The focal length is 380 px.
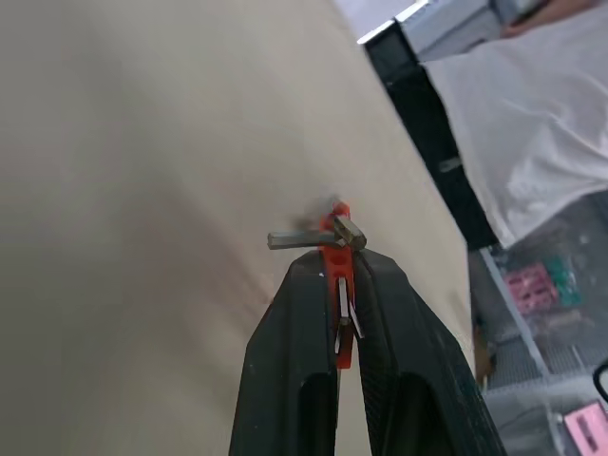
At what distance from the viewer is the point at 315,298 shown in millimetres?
71

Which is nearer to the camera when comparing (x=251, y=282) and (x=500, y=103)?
(x=251, y=282)

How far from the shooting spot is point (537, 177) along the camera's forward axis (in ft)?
2.127

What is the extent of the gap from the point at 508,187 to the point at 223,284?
667mm

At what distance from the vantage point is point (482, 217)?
68.0 centimetres

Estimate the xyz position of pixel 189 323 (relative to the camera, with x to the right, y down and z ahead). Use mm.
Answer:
(-29, 24, 95)

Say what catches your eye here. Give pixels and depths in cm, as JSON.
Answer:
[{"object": "red block", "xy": [335, 262], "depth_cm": 9.8}]

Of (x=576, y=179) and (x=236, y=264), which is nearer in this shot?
(x=236, y=264)

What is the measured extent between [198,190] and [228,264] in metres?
0.026

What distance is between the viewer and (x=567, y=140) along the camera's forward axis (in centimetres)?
62.7

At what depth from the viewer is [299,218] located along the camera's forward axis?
0.569 ft

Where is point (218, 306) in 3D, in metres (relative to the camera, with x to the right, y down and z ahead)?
(-0.025, 0.022, 0.108)

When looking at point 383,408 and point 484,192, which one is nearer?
point 383,408

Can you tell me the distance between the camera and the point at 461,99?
0.662 meters

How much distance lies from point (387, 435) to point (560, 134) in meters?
0.728

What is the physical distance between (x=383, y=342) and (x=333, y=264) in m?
0.034

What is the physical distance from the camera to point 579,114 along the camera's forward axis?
0.619 m

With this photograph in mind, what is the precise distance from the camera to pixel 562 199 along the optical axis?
666mm
